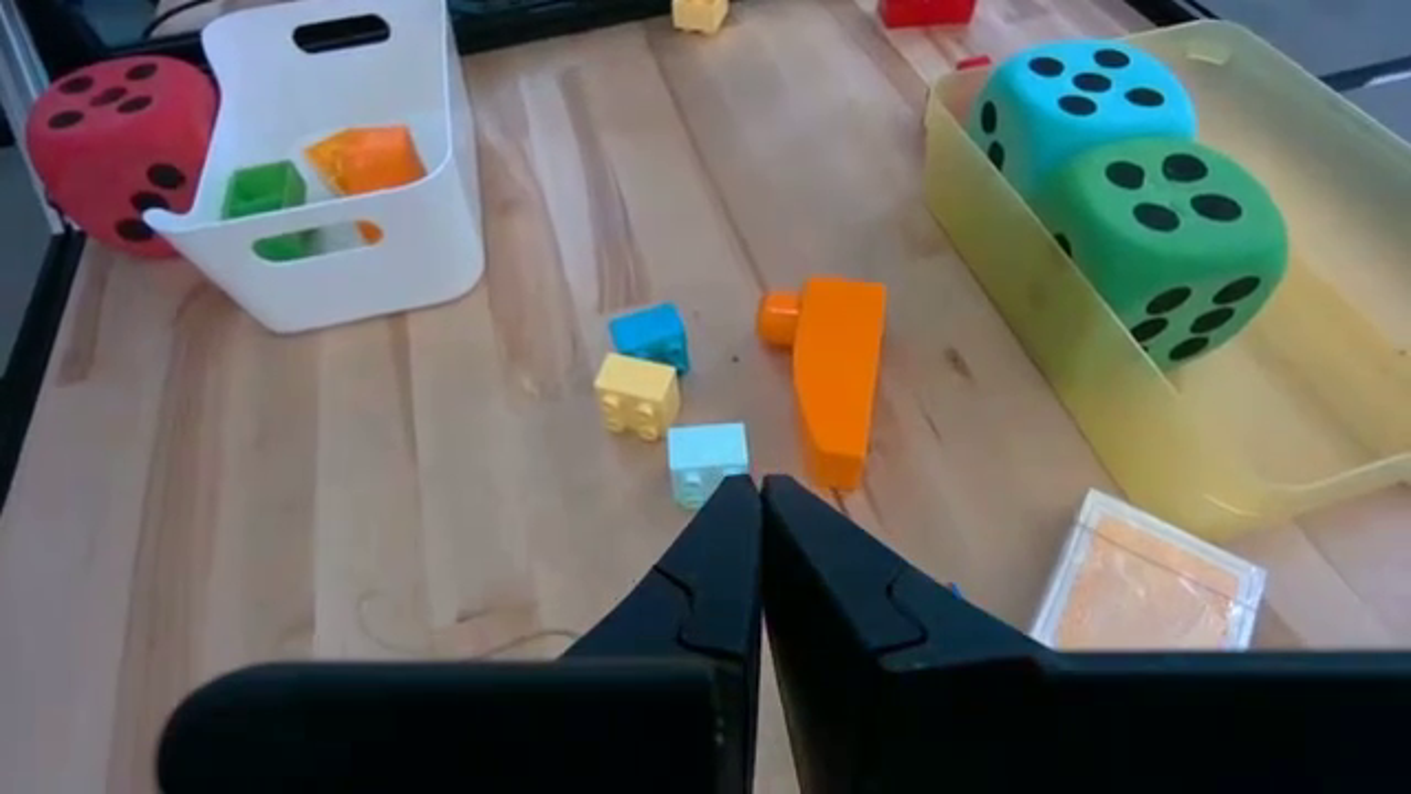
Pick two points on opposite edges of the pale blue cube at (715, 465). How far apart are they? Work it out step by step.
Real size ~ 3.2 cm
Edge pixels: (669, 469), (748, 463)
Size in pixels = sqrt((748 - 669)**2 + (469 - 463)**2) = 79 px
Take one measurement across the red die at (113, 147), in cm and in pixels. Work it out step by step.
Real size ~ 10.3 cm
Edge pixels: (88, 235), (142, 53)
Size in pixels = sqrt((142 - 88)**2 + (235 - 53)**2) = 190 px
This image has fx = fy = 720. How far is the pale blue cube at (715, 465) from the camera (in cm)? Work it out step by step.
Depth = focal length * real size / size in pixels = 720 * 3.2 / 79 = 29.2 cm
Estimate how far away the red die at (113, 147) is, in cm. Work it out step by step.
Depth = focal length * real size / size in pixels = 720 * 10.3 / 190 = 39.0 cm
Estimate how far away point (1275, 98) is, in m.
0.399
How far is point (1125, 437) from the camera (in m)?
0.292
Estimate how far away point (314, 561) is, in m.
0.303
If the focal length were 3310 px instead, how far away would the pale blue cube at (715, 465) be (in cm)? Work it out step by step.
Depth = focal length * real size / size in pixels = 3310 * 3.2 / 79 = 134.1 cm
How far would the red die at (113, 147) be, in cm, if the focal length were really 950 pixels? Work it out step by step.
Depth = focal length * real size / size in pixels = 950 * 10.3 / 190 = 51.5 cm
